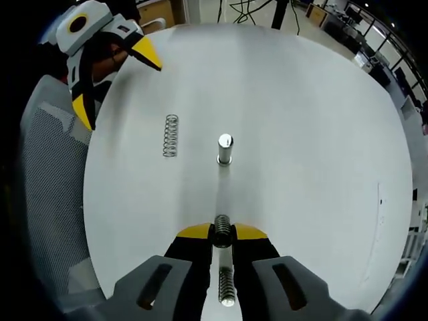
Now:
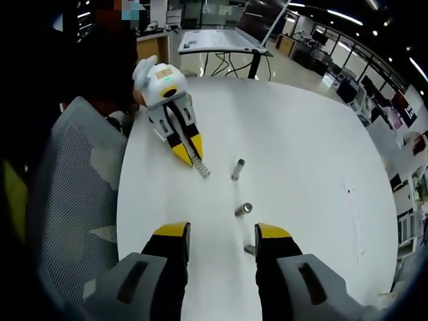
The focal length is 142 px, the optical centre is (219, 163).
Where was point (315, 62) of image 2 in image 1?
[348, 38]
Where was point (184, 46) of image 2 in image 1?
out of view
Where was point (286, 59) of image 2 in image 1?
[317, 29]
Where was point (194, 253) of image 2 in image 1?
hidden
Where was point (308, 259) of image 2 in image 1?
on the gripper
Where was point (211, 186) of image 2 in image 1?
[186, 172]
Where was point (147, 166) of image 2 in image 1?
[113, 138]
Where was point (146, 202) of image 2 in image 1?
[107, 187]
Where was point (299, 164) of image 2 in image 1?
[332, 150]
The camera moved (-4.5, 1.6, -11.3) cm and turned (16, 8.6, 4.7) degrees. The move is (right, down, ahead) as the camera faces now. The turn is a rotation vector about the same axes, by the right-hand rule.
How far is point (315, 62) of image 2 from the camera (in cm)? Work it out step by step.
In image 1: (348, 38)
Lens distortion: too large to triangulate
Estimated depth ≈ 291.7 cm
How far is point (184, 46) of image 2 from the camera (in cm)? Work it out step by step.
In image 1: out of view, so can't triangulate
Estimated depth ≈ 30.8 cm
